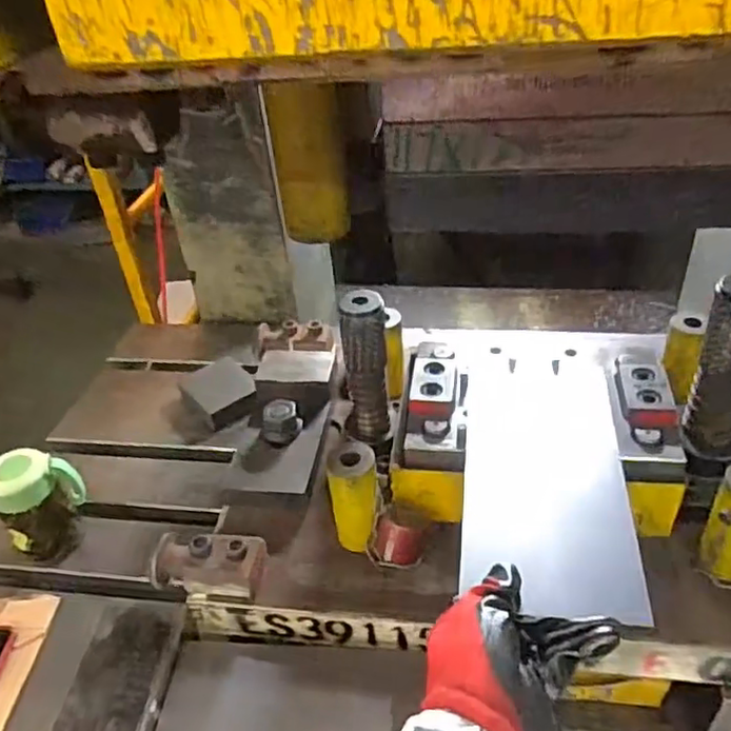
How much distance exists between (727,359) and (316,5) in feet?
1.572

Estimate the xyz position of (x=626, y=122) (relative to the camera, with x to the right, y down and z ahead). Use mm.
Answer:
(148, -137, 377)

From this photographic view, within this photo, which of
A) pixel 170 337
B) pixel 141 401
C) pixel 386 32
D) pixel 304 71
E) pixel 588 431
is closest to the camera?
pixel 386 32

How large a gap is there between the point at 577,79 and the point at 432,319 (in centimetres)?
108.6

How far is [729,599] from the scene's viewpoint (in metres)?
0.523

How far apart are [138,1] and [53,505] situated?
704 mm

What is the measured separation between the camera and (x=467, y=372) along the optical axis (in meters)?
0.625

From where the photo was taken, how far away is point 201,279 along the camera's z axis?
109.0 cm

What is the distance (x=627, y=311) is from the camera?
1.396 meters

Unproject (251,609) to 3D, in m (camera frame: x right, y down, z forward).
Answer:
(-0.095, 0.203, 0.556)

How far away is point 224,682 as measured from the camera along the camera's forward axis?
51.5 cm

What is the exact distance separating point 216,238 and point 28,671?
2.092 ft

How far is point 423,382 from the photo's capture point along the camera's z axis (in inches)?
23.55

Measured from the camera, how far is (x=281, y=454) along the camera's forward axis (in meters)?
0.655

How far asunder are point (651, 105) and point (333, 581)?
448mm

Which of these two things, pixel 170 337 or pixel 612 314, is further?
pixel 612 314

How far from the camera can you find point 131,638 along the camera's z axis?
21.11 inches

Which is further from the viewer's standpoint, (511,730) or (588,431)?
(588,431)

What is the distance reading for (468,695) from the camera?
1.120ft

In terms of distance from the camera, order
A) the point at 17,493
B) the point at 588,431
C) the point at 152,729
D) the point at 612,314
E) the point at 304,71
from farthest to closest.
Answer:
the point at 612,314 → the point at 17,493 → the point at 588,431 → the point at 152,729 → the point at 304,71

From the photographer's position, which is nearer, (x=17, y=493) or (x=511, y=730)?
(x=511, y=730)

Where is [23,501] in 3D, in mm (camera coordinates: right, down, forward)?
(-363, 145, 708)

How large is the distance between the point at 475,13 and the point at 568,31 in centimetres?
2.1
